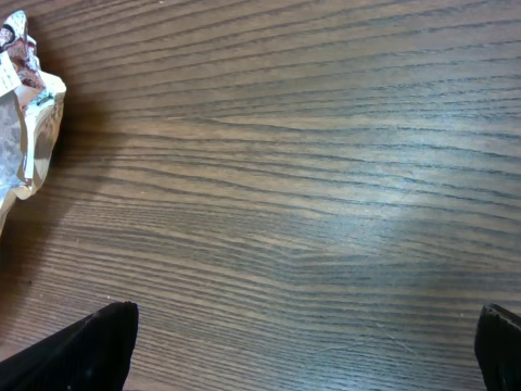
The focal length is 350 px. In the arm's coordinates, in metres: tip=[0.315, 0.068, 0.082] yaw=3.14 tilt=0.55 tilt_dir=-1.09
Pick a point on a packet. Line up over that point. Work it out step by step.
Packet: at (11, 106)
Spot straight below the gripper: (353, 269)
Offset right in the picture: about -0.204 m
Offset up in the picture: about 0.093 m
Picture right, in the arm's axes = (cos(yaw), sin(yaw)) = (cos(3.14), sin(3.14)) = (-1.000, 0.002)
Picture up, in the arm's axes = (-sin(yaw), cos(yaw)) = (-0.002, -1.000)
Move = offset right * picture right + offset up * picture up = -0.204 * (-1.000, 0.002) + 0.093 * (-0.002, -1.000) = (0.204, -0.093) m
New position = tip + move = (0.315, 0.068) + (0.204, -0.093) = (0.519, -0.025) m
Distance to move = sqrt(0.204^2 + (-0.093)^2) = 0.224 m
Lined up already (within 0.02 m)? 0.224 >= 0.02, so no
